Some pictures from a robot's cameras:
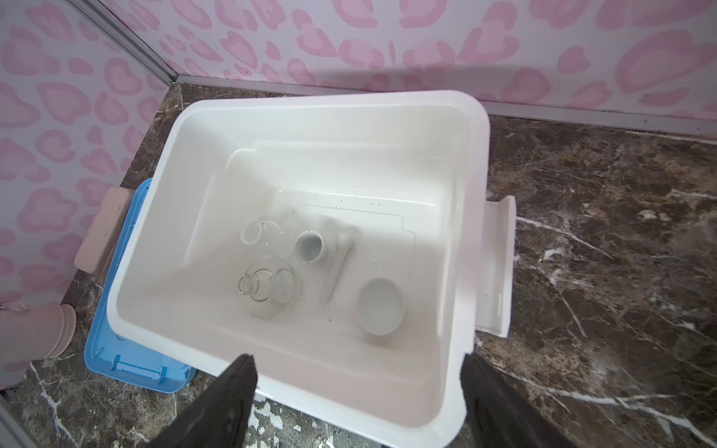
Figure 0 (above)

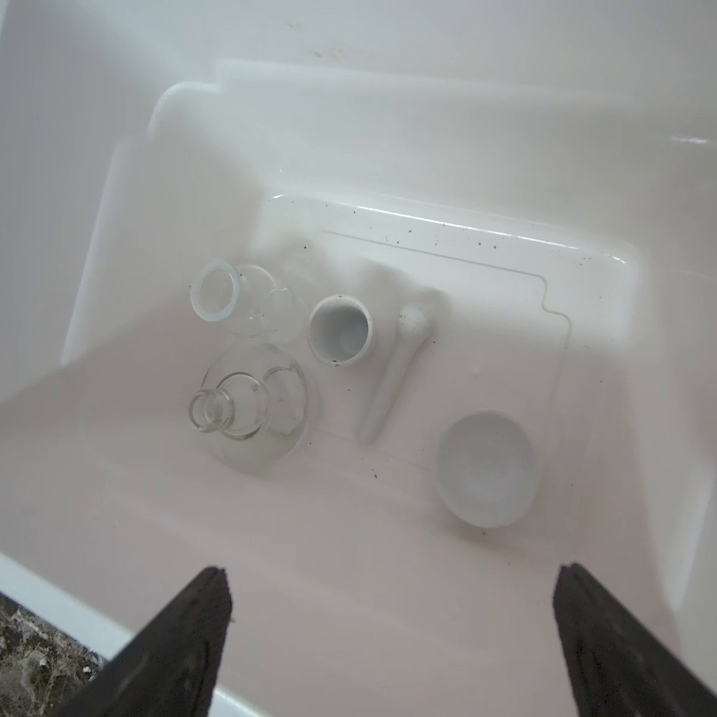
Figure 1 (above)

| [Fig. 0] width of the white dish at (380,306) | 6.0 centimeters. |
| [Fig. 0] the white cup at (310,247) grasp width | 4.8 centimeters. |
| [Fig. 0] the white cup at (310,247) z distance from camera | 35.2 centimeters. |
